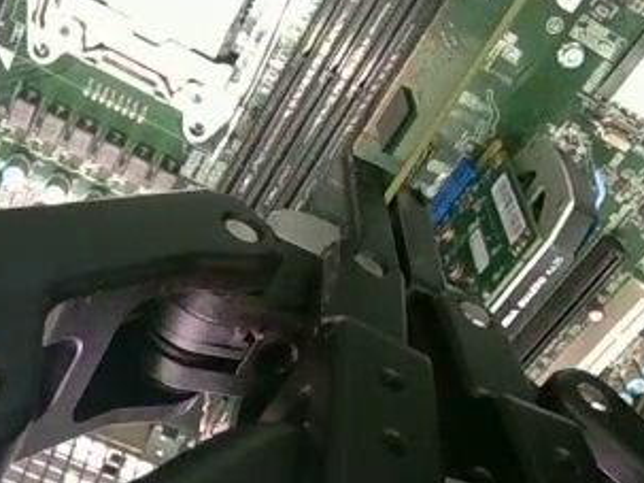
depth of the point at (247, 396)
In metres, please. 0.111 m
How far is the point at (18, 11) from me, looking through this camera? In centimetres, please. 26.7 cm
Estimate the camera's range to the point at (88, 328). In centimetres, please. 9.4 cm
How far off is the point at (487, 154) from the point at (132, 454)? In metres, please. 0.174 m
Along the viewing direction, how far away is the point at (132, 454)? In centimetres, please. 32.1 cm
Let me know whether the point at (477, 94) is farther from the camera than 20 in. nope
